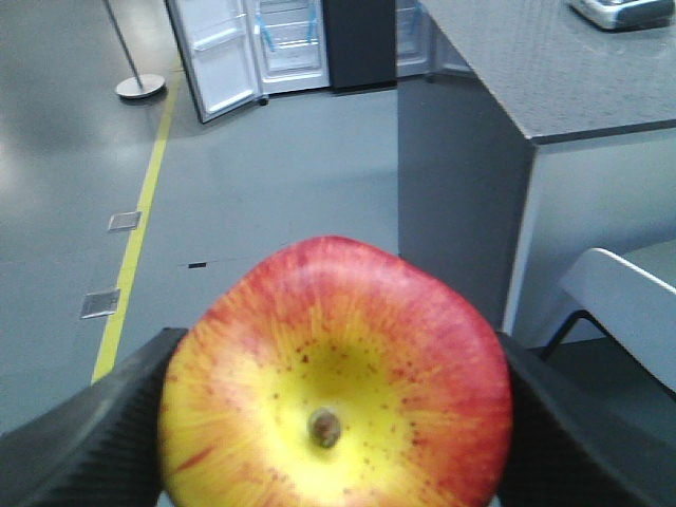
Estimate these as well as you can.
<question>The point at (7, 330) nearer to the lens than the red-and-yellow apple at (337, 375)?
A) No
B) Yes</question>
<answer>A) No</answer>
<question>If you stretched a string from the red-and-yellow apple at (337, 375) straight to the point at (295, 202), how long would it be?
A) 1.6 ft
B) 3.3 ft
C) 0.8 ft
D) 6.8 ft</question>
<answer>D) 6.8 ft</answer>
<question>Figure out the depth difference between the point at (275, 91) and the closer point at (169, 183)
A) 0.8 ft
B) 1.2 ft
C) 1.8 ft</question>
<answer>C) 1.8 ft</answer>
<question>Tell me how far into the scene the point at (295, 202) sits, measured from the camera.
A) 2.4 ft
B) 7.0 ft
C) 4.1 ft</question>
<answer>B) 7.0 ft</answer>
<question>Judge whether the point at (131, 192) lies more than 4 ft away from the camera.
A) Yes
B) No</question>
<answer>A) Yes</answer>
